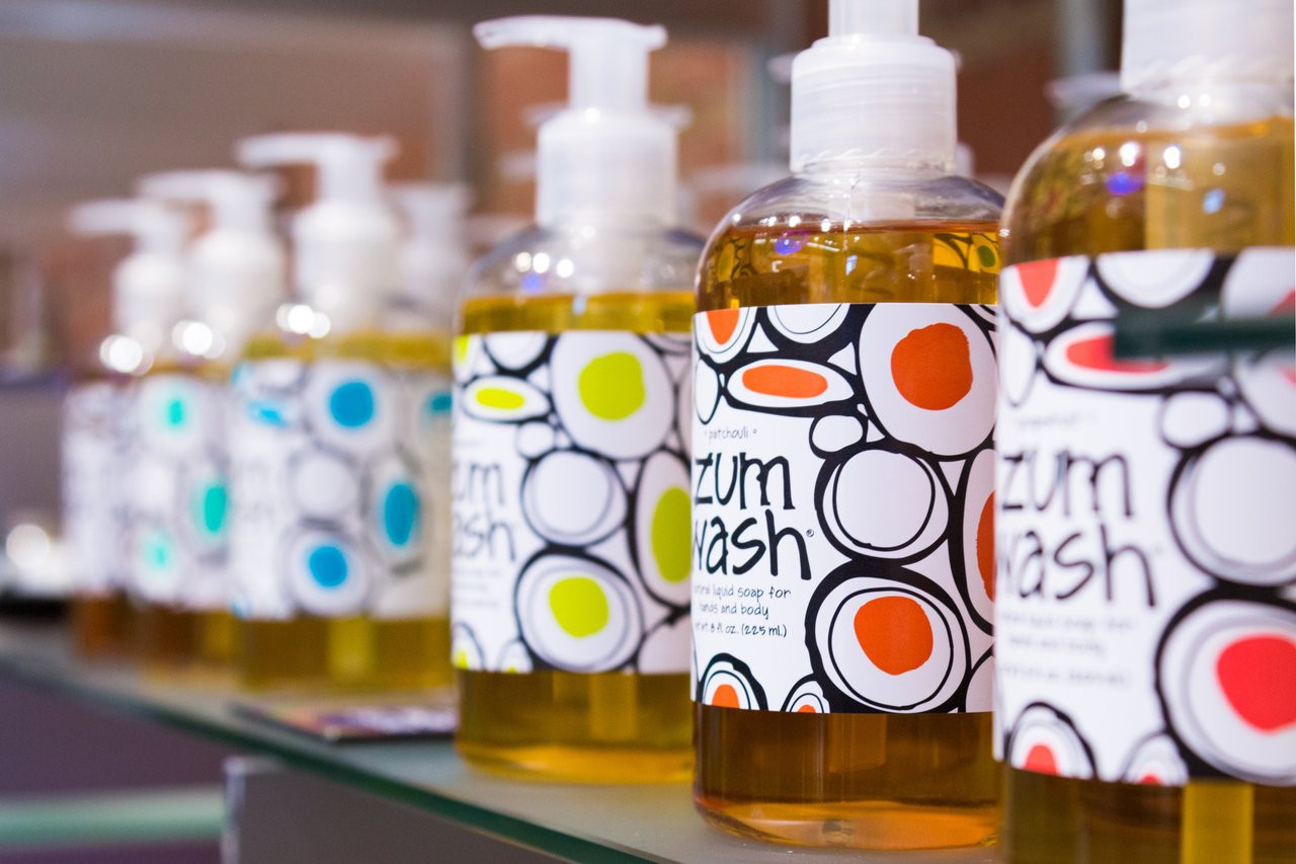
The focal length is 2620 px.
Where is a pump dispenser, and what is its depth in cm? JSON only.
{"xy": [577, 443], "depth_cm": 61.2}
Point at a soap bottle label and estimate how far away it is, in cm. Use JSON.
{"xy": [843, 508], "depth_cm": 52.7}
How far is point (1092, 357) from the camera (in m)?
0.475
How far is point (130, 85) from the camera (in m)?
1.136
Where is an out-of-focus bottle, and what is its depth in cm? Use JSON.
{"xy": [338, 449], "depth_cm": 76.6}
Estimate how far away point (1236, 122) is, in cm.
47.9
